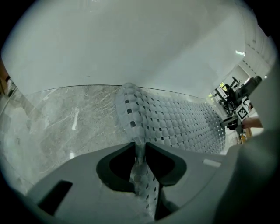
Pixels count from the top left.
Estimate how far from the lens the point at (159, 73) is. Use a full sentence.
The point at (159, 73) appears at a camera distance of 22.3 centimeters.
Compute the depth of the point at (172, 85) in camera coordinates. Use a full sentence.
The point at (172, 85) appears at a camera distance of 29.5 centimeters.
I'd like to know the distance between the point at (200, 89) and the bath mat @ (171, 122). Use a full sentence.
The bath mat @ (171, 122) lies at a distance from the point at (200, 89) of about 41.3 centimeters.
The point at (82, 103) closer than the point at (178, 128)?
Yes
